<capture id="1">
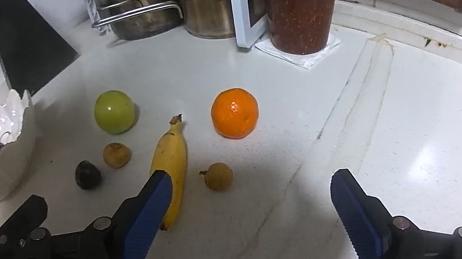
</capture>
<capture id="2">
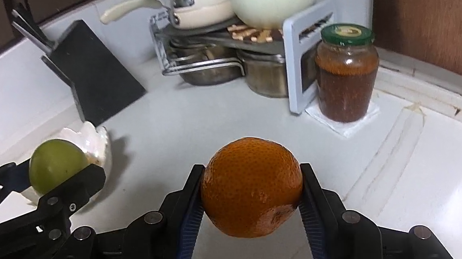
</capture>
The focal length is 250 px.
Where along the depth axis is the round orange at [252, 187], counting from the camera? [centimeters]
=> about 8.6 cm
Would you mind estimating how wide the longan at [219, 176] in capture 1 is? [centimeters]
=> about 2.5 cm
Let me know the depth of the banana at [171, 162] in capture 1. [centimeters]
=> about 19.4 cm
